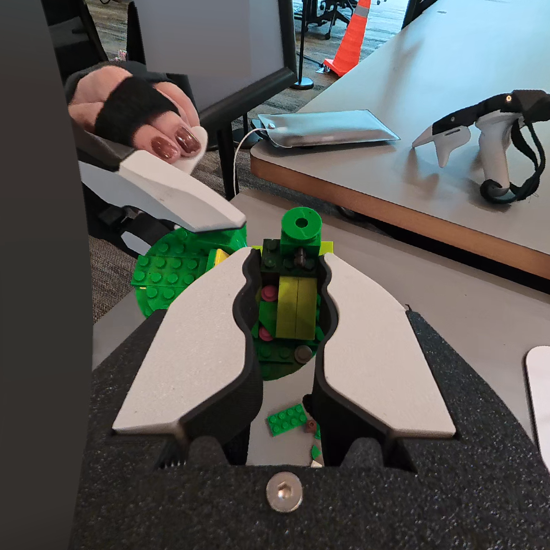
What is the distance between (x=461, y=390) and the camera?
68 millimetres

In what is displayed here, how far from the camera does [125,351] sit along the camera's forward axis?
0.262 ft

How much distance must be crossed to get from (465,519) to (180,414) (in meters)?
0.053

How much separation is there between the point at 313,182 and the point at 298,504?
1.349ft

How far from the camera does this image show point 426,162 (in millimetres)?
448

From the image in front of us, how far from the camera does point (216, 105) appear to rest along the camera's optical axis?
0.365 metres

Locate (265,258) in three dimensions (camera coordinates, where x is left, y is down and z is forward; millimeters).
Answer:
(3, -7, 129)

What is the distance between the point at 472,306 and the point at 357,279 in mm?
311

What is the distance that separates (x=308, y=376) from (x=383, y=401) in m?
0.236

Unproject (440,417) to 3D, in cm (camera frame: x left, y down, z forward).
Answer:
(-3.5, 3.0, 6.3)

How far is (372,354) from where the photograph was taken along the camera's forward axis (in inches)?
3.06

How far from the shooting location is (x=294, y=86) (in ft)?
8.766

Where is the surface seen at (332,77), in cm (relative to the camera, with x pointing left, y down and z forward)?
(-54.3, -182.4, 284.8)

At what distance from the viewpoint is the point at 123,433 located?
0.062 metres

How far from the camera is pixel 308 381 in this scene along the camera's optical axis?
0.288 metres

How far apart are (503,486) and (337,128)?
501 mm

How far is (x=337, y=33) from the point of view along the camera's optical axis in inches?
148.71
